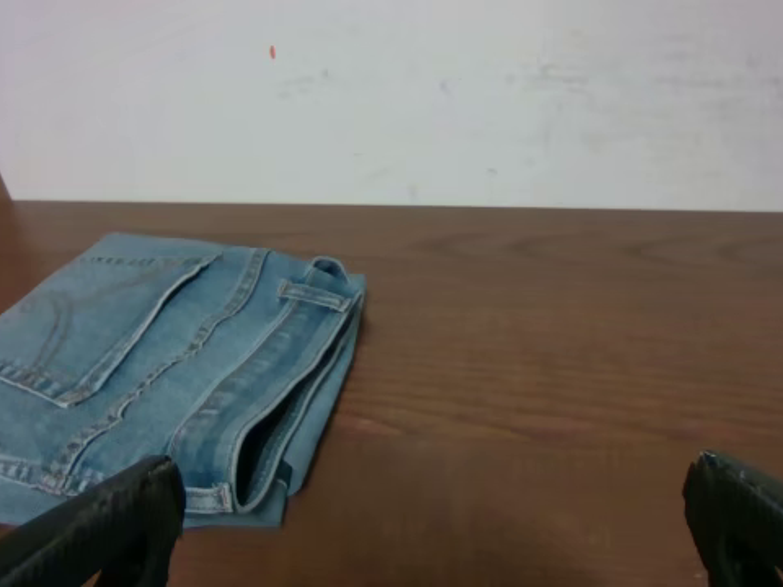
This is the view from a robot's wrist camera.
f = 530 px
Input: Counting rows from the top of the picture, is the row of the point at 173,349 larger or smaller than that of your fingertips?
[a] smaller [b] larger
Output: [a] smaller
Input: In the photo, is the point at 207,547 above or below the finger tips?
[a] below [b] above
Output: [a] below
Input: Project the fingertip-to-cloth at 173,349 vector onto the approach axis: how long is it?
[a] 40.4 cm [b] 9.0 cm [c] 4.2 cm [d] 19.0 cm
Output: [d] 19.0 cm
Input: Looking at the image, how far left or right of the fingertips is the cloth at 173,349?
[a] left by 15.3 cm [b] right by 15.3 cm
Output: [a] left by 15.3 cm
